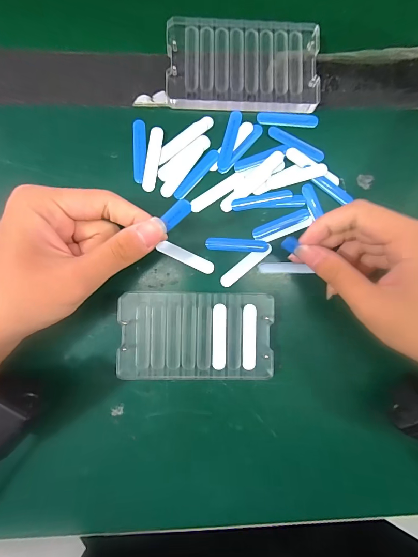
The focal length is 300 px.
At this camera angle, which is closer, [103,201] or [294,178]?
[103,201]

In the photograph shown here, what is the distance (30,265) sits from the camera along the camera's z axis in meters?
0.167

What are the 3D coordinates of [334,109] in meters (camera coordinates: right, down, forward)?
(0.106, -0.143, 0.251)

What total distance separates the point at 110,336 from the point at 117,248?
0.088 metres

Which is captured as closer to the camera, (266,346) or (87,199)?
(87,199)

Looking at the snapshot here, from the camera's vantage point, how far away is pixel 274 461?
24.5 cm

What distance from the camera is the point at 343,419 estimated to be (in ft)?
0.803

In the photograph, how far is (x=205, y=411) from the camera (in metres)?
0.243

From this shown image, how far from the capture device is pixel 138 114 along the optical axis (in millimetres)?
243

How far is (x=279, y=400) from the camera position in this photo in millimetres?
246

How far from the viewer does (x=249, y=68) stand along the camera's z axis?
0.779ft

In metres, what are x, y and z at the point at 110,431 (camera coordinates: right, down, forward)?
(-0.080, 0.125, 0.242)

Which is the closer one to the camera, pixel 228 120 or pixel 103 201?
pixel 103 201

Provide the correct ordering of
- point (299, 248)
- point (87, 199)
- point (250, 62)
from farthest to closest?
1. point (250, 62)
2. point (299, 248)
3. point (87, 199)

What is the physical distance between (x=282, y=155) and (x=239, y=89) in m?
0.062

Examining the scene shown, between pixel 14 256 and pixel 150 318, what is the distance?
0.101 m

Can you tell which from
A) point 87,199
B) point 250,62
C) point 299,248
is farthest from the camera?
point 250,62

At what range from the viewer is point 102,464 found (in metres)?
0.244

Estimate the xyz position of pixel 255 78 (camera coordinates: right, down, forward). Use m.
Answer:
(0.037, -0.160, 0.237)

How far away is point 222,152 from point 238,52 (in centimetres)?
7.9

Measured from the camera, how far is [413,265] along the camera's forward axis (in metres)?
0.174

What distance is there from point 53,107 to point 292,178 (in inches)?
7.96

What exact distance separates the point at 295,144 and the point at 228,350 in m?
0.178
